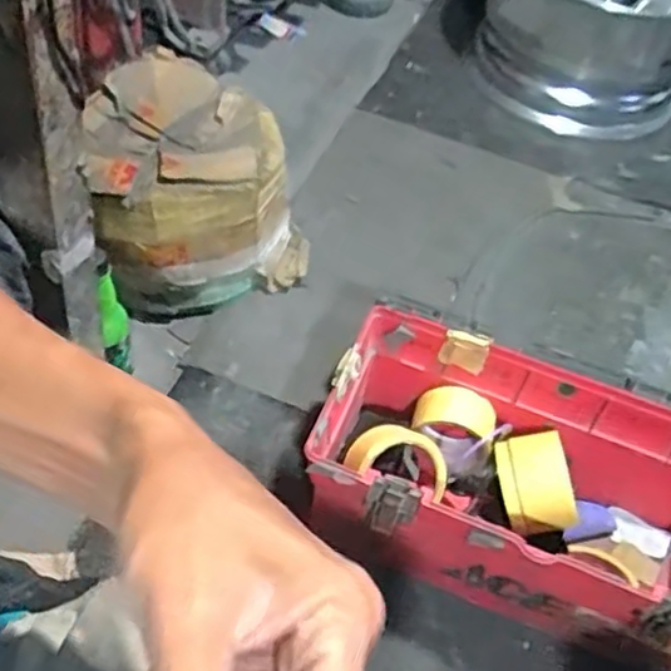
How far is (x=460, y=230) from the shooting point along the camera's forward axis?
1108 millimetres

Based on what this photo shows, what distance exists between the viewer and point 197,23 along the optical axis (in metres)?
1.24

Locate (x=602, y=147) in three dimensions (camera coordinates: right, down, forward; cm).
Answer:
(45.1, -31.9, 130.4)

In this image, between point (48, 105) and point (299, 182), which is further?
point (299, 182)

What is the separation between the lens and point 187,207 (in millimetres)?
830

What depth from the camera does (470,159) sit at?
4.093 ft

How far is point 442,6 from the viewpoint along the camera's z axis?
160.5 cm

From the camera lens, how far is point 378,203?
44.76 inches

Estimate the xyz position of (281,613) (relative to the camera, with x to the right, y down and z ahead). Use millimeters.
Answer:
(-17, 85, 232)

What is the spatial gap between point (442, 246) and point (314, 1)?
0.76 metres

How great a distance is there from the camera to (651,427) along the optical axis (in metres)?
0.75

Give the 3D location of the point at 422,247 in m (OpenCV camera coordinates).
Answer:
(0.122, -0.125, 1.088)

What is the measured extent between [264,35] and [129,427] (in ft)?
4.38

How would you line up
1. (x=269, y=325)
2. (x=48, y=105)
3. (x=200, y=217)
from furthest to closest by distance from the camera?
(x=269, y=325)
(x=200, y=217)
(x=48, y=105)

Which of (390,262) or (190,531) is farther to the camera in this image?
(390,262)

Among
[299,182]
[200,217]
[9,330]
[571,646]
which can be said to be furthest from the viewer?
[299,182]

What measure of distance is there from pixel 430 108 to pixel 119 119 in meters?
0.63

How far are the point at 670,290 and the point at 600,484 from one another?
39.5cm

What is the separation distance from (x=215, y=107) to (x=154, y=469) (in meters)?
0.75

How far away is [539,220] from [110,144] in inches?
25.21

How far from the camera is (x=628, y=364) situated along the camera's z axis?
992mm

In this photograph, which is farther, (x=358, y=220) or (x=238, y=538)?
(x=358, y=220)

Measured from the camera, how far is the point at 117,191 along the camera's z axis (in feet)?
2.68
